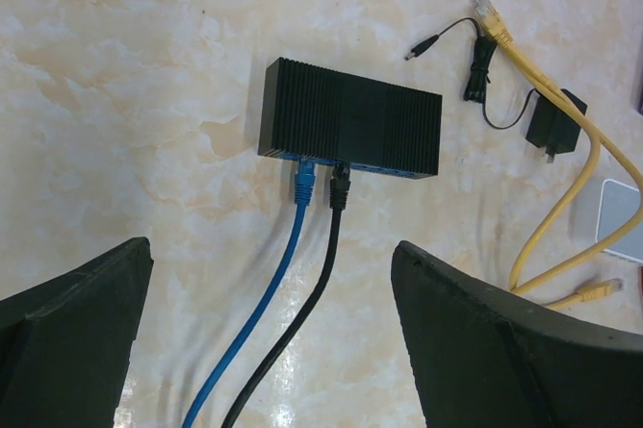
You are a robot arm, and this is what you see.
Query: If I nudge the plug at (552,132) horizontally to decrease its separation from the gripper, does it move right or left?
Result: left
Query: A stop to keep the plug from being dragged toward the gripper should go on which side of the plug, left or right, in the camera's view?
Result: left
